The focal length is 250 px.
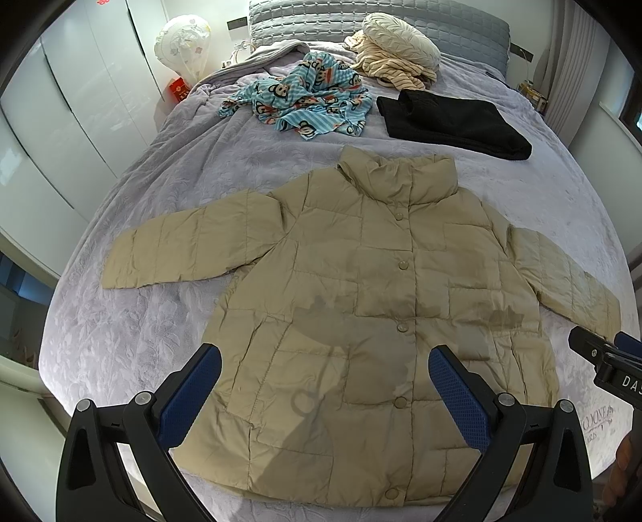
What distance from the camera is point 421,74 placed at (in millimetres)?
710

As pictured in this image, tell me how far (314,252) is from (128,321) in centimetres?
37.9

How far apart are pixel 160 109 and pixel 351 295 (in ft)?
6.86

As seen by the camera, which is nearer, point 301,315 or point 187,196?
point 301,315

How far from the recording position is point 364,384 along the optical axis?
0.918 ft

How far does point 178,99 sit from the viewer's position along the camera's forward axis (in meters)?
1.38

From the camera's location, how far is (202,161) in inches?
22.01

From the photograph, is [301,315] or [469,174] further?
[469,174]

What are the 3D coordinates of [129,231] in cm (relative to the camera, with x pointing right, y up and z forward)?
(-45.0, 10.0, 44.1)

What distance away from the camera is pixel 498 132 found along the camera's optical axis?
49.3 cm

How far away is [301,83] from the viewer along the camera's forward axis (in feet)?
1.83

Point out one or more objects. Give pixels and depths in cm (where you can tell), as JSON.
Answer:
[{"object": "round cushion", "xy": [397, 52]}, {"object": "beige quilted puffer jacket", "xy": [372, 289], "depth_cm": 35.4}, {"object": "crumpled blue monkey-print cloth", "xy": [305, 105], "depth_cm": 60.5}, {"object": "lilac bedspread", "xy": [161, 193], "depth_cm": 49.7}, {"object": "folded black garment", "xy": [453, 123], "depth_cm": 52.0}]

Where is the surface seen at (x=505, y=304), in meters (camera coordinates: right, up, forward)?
(0.292, -0.048, 0.315)

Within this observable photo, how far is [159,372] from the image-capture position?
1.021ft

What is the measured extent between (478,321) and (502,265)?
0.393ft

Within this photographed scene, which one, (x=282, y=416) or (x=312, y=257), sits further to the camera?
(x=312, y=257)

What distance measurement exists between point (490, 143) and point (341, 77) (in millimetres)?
502

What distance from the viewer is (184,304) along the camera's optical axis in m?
0.37
